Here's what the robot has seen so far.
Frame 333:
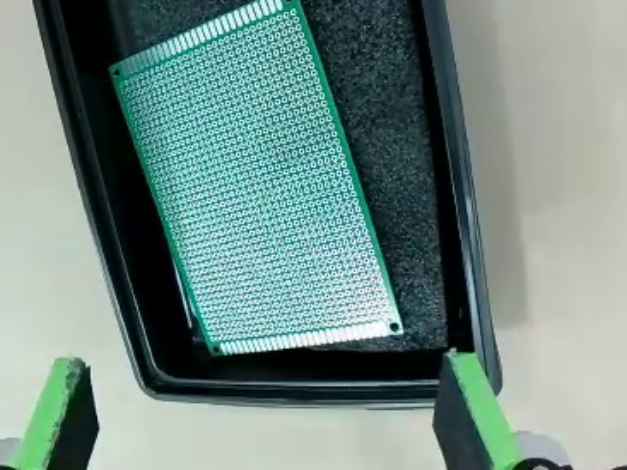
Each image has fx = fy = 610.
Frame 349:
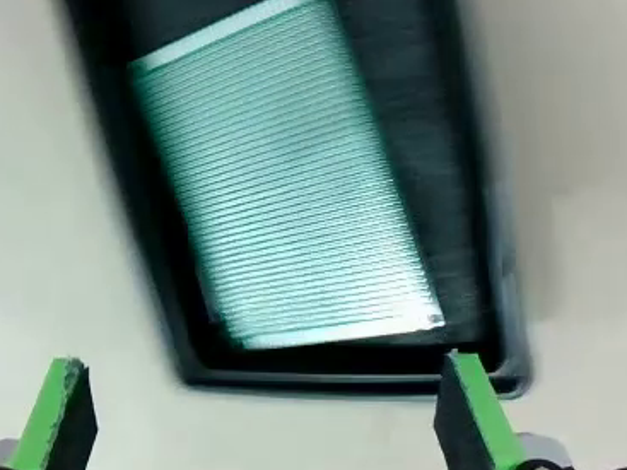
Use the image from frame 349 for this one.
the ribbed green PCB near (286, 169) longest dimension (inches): 4.8
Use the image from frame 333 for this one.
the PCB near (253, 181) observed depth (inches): 8.3
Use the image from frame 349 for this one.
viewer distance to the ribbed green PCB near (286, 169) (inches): 8.3
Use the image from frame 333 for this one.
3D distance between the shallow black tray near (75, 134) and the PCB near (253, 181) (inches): 2.6
